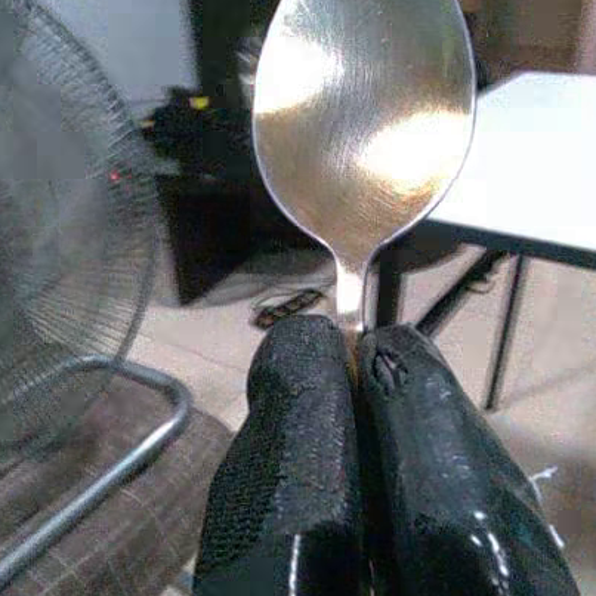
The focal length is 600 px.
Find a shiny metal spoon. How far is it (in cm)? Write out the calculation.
Position in the image: (364, 86)
Endpoints: (256, 145), (468, 145)
Span in the image = 468 - 256 = 212 px
Real span ≈ 4.1 cm
Depth = focal length × real span / span in the image = 600 × 4.1 / 212 = 11.6 cm
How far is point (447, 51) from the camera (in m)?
0.11
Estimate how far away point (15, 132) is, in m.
0.48
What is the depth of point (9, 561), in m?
0.53
